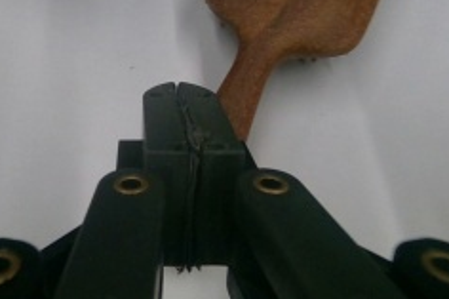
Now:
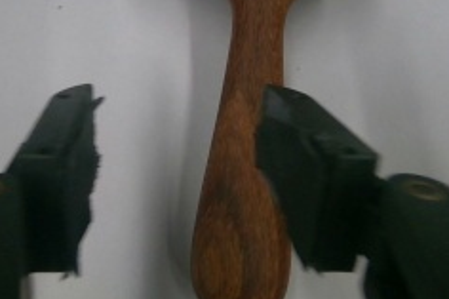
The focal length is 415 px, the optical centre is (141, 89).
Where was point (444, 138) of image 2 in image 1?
[438, 164]
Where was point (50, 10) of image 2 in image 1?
[123, 69]
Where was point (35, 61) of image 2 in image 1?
[113, 108]
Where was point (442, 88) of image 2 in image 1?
[431, 127]
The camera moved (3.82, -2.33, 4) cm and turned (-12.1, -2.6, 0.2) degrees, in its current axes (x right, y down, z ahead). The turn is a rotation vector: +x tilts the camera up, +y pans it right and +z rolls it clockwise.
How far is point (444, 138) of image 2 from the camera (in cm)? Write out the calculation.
Match in image 1: (438, 164)
Lens distortion: small
Corrected for the turn = (438, 164) rotated by (12.1, 2.6, -0.2) degrees = (463, 75)
Shift in y = 75 − 138 = -63 px
Pixels from centre = 75 − 89 = -14 px
Depth = (focal length × move down − pixels from centre × move ahead) / shift = (415 × (-2.33) − (-14) × 4) / (-63) = (-966.95 − (-56)) / (-63) = -910.95 / (-63) = 14.5 cm
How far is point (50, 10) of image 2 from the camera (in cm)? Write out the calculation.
Match in image 1: (123, 69)
Lens distortion: small
Corrected for the turn = (123, 69) rotated by (12.1, 2.6, -0.2) degrees = (141, -21)
Shift in x = 141 − 50 = 91 px
Pixels from centre = 141 − 141 = 0 px
Depth = (focal length × move right − pixels from centre × move ahead) / shift = (415 × 3.82 − 0 × 4) / 91 = (1585.3 − 0) / 91 = 1585.3 / 91 = 17.4 cm
